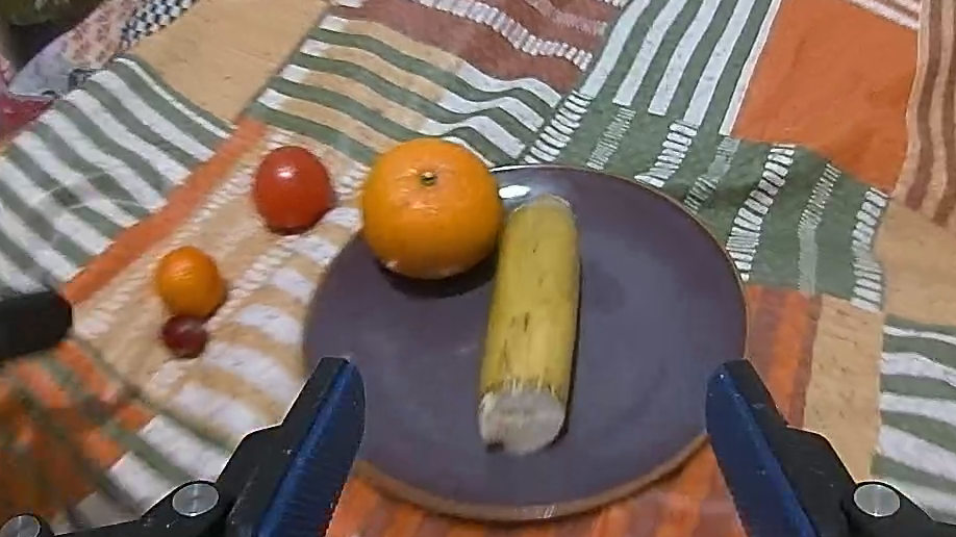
To keep the big orange near column 431, row 208 from colliding with the dark plum, which sideways direction in the image should it not be moved, left or right?
A. left
B. right
Answer:
A
Is this statement true or false: the small mandarin near column 189, row 281 is not to the left of the big orange near column 431, row 208?
A. true
B. false
Answer:
B
Swinging the camera to the right, is the dark plum lost from view earlier or later than the middle of the current shot?
A. earlier
B. later
Answer:
A
In a top-to-bottom list of what's in the photo, would the dark plum be placed after the tomato near column 291, row 187?
A. yes
B. no
Answer:
A
